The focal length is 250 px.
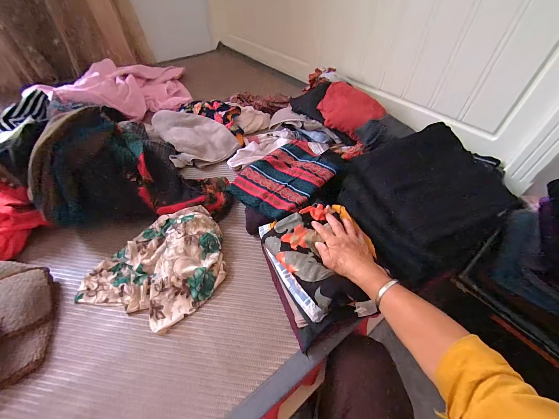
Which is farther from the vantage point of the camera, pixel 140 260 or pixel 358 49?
pixel 358 49

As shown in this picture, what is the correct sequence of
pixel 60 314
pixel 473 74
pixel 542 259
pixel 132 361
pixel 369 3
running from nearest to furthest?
pixel 132 361 < pixel 60 314 < pixel 542 259 < pixel 473 74 < pixel 369 3

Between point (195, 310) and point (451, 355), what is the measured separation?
452 mm

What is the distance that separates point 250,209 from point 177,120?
51.6 centimetres

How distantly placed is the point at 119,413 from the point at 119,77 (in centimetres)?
120.6

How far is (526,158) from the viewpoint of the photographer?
72.6 cm

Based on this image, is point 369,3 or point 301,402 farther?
point 369,3

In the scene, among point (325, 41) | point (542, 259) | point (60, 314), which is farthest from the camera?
point (325, 41)

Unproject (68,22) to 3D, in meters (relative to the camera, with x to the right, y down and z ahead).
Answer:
(-1.001, -0.885, 1.183)

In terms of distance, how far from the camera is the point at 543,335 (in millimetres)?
547

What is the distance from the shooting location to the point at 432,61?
2.653 feet

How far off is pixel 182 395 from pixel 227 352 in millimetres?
97

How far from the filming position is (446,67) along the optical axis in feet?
2.590

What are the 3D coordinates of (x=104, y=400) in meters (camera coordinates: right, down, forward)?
(-0.300, 0.326, 0.427)

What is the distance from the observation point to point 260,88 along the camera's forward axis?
153.4 cm

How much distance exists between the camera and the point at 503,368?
284 millimetres

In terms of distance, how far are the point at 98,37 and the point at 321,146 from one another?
1.352 m

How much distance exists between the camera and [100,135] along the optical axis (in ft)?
2.152

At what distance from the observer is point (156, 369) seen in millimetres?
456

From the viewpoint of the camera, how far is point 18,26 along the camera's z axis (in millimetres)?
1082

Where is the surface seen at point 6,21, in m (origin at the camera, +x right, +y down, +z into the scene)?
(-1.148, -0.792, 1.052)

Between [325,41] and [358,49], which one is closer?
[358,49]

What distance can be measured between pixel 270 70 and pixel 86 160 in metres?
1.193
